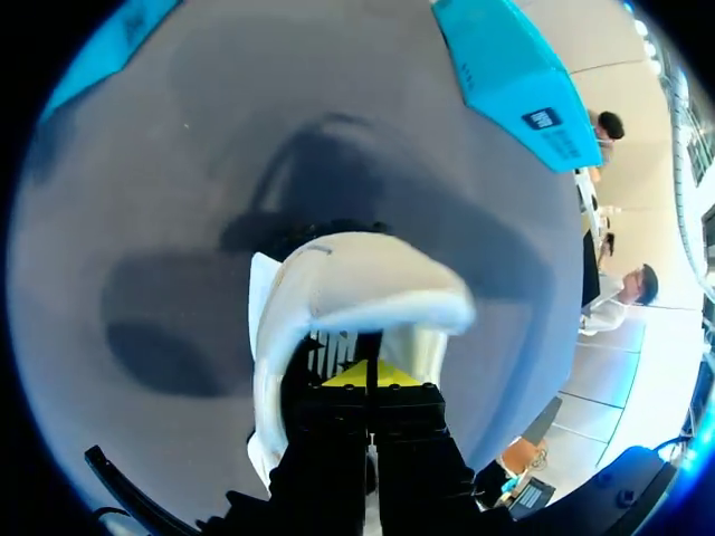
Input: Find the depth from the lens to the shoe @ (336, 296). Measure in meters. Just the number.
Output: 0.061
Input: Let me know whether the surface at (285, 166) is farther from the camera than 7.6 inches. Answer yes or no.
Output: no
